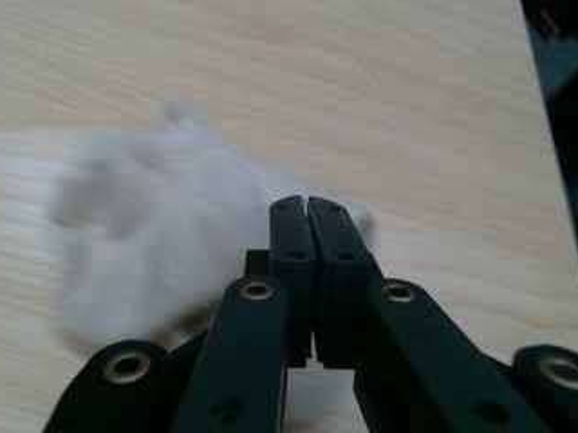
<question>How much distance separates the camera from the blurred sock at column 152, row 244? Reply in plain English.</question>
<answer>It's about 13.8 cm away.</answer>
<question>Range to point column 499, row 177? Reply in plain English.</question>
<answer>Roughly 20.1 cm from the viewpoint.</answer>
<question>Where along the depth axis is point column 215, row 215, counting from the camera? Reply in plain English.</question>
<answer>About 15.1 cm.</answer>
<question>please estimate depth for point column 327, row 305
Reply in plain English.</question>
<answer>About 7.5 cm.</answer>
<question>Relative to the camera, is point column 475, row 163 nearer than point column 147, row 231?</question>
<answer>no</answer>
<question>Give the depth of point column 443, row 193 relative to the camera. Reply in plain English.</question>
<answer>Close to 18.5 cm.</answer>
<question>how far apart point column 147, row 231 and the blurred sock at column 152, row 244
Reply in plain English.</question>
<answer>Roughly 0.5 cm in a straight line.</answer>
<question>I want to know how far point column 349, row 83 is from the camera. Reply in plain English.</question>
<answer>About 20.9 cm from the camera.</answer>
